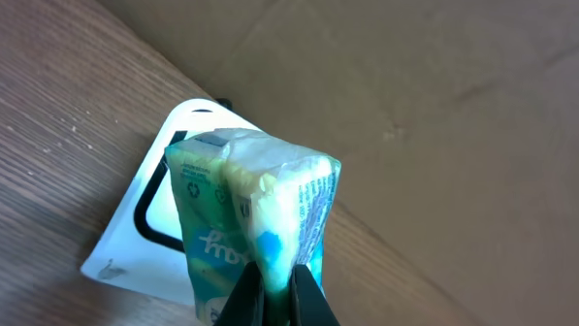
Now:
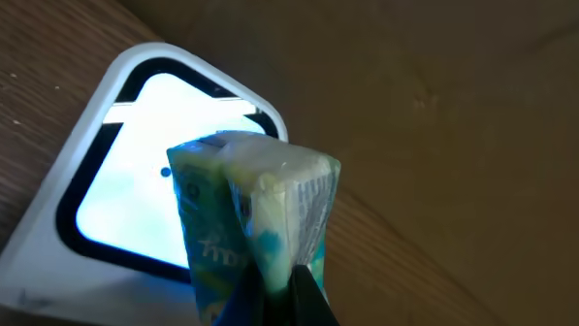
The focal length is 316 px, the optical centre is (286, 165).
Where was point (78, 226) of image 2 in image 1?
[146, 219]
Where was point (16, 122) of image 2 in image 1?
[90, 147]
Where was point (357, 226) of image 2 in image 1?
[344, 232]
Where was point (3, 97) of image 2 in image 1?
[81, 128]
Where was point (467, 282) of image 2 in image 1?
[443, 285]
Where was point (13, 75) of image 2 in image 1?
[87, 112]
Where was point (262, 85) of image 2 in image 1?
[267, 116]
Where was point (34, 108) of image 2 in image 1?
[101, 136]
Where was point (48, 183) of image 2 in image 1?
[129, 192]
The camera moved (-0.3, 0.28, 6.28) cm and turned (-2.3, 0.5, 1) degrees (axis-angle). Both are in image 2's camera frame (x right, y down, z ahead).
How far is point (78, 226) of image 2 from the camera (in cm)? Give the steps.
Same point in image 1: (146, 219)
Lens distortion: small
Corrected for the turn = (146, 219) rotated by (2.3, -0.5, -1) degrees = (144, 209)
Shift in x = 144 - 78 = 66 px
Pixels from centre = 144 - 286 = -142 px
Depth = (focal length × move right - pixels from centre × move ahead) / shift = (316 × (-0.3) - (-142) × 6.28) / 66 = (-94.8 - (-891.76)) / 66 = 796.96 / 66 = 12.1 cm
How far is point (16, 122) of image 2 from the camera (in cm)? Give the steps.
Same point in image 1: (90, 147)
Lens distortion: small
Corrected for the turn = (90, 147) rotated by (2.3, -0.5, -1) degrees = (85, 138)
Shift in x = 85 - 16 = 69 px
Pixels from centre = 85 - 286 = -201 px
Depth = (focal length × move right - pixels from centre × move ahead) / shift = (316 × (-0.3) - (-201) × 6.28) / 69 = (-94.8 - (-1262.28)) / 69 = 1167.48 / 69 = 16.9 cm
